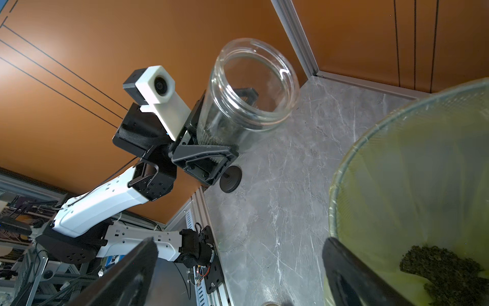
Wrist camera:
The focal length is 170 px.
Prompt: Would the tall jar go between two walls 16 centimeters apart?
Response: Yep.

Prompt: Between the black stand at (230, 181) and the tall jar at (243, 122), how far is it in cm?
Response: It comes to 60.1 centimeters.

